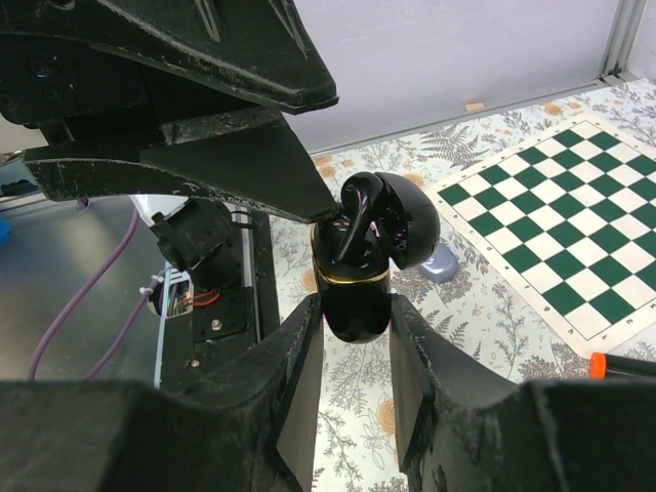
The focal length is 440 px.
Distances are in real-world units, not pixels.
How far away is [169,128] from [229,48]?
0.06 meters

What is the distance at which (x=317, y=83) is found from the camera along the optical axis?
117mm

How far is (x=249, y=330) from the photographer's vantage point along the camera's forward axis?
1.884 ft

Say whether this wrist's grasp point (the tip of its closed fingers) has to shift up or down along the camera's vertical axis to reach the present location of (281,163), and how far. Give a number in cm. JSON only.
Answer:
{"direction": "up", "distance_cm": 4.9}

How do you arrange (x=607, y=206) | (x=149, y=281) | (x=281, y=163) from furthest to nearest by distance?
(x=149, y=281) > (x=607, y=206) > (x=281, y=163)

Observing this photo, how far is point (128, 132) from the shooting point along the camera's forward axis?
17.8 cm

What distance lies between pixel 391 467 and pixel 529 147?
0.53 metres

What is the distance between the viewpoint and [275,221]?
2.296 ft

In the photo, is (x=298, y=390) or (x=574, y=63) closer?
(x=298, y=390)

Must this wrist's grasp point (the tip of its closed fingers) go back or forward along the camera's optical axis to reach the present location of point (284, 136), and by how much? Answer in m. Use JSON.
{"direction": "forward", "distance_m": 0.020}

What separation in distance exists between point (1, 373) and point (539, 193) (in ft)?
2.57

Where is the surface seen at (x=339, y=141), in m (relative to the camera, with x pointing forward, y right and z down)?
(0.877, 0.025, -0.205)

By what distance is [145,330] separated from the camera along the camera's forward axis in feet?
2.00

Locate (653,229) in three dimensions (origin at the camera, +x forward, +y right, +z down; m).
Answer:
(0.551, 0.429, -0.022)

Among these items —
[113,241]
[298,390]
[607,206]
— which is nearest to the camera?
[298,390]

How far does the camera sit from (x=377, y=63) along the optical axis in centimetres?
76.8

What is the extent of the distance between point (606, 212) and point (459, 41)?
388 millimetres

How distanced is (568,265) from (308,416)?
1.775 ft

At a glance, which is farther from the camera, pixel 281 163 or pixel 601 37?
pixel 601 37

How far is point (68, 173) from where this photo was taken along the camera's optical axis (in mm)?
178

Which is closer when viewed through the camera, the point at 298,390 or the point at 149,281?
the point at 298,390

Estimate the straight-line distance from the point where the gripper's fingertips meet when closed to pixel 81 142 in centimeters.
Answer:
12.2

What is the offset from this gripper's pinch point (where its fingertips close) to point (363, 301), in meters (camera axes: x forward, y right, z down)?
(-0.013, 0.001, -0.003)

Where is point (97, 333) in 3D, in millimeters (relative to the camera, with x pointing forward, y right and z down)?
(625, -313, 120)

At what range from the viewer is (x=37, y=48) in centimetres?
15.0

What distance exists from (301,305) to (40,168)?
0.394ft

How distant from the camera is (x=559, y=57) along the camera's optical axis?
804 millimetres
